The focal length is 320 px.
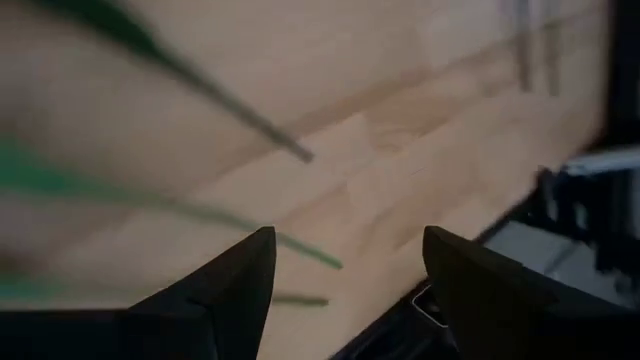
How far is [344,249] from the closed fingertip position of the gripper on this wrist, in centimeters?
18.3

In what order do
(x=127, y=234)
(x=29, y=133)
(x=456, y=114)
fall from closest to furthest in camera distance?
(x=29, y=133) → (x=127, y=234) → (x=456, y=114)

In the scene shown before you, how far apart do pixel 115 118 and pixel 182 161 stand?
0.140 feet

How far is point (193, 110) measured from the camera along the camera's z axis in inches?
7.80

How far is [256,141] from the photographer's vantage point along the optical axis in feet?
0.733

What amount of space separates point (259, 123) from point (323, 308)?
175 mm

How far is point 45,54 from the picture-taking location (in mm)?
158

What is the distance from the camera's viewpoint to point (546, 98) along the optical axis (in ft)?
1.320

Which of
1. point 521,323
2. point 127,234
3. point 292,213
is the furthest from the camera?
point 292,213

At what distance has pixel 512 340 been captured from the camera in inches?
2.50

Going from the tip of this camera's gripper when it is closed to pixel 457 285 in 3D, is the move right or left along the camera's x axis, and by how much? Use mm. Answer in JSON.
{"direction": "right", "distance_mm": 25}

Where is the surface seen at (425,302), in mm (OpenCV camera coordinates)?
(110, 127, 342)

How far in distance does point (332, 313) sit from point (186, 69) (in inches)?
9.23

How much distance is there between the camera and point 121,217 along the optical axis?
0.628 feet

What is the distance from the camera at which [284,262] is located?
0.848ft

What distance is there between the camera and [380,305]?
331 millimetres

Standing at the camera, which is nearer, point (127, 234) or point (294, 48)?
point (127, 234)

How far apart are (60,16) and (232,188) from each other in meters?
0.127

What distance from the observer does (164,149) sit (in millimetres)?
195

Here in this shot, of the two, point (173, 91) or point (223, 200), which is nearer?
point (173, 91)

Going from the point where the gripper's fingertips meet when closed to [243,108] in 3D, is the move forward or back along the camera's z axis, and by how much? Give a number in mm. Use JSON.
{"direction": "forward", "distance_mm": 104}

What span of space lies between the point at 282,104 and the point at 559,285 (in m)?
0.195

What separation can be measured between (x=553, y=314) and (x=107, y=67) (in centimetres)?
21.1

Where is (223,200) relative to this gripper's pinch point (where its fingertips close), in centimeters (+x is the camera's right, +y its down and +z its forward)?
(-7.8, -0.7, 11.2)

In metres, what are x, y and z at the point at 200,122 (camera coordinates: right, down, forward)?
(-0.076, -0.038, 0.202)

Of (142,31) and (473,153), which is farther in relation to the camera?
(473,153)

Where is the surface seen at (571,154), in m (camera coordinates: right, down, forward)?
(0.370, -0.042, 0.475)
